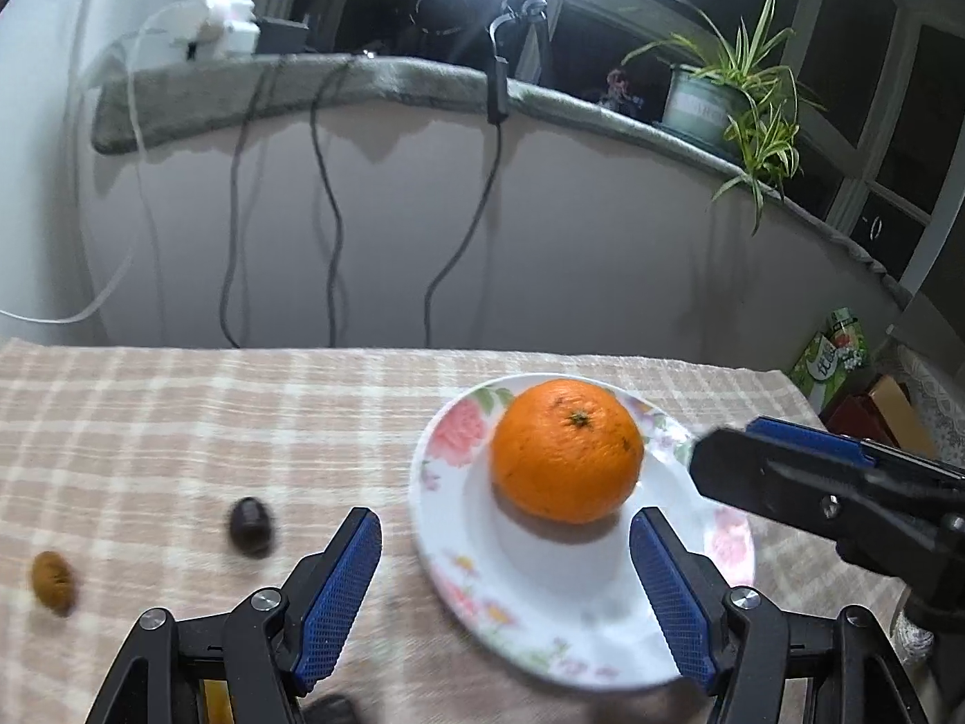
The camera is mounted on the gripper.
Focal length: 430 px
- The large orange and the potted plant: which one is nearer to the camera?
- The large orange.
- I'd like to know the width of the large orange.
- ~7.0 centimeters.
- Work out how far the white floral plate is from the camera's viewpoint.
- ~17.1 centimeters.
